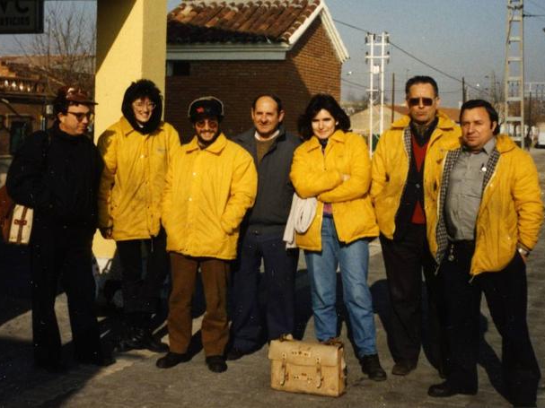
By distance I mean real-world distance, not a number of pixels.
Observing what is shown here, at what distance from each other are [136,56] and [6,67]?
1596 inches

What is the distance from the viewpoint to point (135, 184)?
6.40 m

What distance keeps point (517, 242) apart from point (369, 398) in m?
1.42

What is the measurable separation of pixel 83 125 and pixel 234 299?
1862 mm

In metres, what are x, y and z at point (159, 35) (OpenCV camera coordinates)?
(-1.14, -1.70, 8.26)

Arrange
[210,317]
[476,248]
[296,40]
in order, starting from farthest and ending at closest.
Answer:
[296,40]
[210,317]
[476,248]

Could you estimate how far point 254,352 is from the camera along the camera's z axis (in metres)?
6.66

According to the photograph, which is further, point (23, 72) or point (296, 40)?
point (23, 72)

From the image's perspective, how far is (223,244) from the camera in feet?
19.9

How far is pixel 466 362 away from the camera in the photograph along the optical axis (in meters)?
5.53

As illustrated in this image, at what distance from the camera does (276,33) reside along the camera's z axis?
18719 millimetres

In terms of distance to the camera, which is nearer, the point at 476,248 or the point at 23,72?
the point at 476,248

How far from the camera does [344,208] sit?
5.96m

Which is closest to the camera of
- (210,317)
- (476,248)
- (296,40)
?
(476,248)

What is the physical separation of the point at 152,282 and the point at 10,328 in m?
1.54

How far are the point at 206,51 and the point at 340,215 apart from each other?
45.0 ft

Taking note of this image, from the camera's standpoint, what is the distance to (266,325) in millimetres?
7742

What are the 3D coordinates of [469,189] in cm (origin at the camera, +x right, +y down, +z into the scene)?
(128, -9, 535)

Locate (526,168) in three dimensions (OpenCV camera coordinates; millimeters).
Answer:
(1617, -228, 5235)

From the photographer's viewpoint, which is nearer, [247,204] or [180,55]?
[247,204]

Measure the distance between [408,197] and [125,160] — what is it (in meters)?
2.21

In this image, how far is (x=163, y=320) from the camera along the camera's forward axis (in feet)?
25.3

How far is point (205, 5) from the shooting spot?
20929mm
